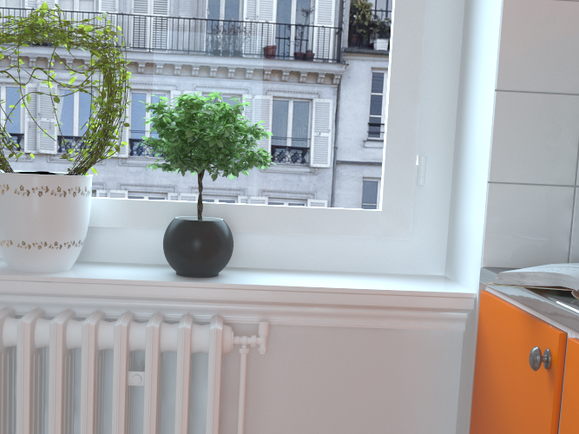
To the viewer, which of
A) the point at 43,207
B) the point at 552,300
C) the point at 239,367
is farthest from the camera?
the point at 239,367

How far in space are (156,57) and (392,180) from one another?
62 cm

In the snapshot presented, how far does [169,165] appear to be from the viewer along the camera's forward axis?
168cm

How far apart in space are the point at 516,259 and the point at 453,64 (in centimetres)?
51

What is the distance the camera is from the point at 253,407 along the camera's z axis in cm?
169

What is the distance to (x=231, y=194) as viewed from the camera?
5.98 ft

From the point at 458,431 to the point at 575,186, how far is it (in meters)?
0.59

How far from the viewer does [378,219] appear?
1.84m

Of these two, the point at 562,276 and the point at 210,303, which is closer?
the point at 562,276

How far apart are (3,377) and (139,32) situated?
820 millimetres

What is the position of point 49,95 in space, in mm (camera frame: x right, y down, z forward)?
(-553, -279, 1777)

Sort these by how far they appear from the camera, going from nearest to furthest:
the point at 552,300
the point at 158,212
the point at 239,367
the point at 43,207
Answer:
the point at 552,300, the point at 43,207, the point at 239,367, the point at 158,212

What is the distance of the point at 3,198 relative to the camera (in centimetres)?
158

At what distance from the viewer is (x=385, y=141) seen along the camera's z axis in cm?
183

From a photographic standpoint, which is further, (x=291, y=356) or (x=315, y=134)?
(x=315, y=134)

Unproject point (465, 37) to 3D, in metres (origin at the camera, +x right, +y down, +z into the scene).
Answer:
(0.41, -0.42, 1.82)

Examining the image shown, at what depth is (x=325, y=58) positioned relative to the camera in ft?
5.95

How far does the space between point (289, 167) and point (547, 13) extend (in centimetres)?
65

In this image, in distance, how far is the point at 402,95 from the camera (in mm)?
1820

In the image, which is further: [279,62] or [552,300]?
[279,62]

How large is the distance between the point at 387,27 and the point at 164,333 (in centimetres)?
87

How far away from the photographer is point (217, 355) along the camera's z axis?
5.06 ft

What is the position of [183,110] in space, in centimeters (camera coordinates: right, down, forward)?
(-22, -22, 162)
